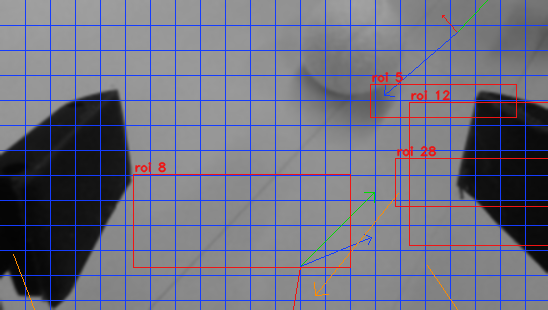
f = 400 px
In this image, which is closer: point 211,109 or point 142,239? Point 142,239.
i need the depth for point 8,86 24.0 centimetres.
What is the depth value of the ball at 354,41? 22.8 centimetres.
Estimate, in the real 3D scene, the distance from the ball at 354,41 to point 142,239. 16.1 centimetres.
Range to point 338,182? 23.9 centimetres.
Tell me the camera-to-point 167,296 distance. 18.8 centimetres.
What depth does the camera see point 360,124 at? 26.7 centimetres.
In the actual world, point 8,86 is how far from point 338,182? 21.2 centimetres.
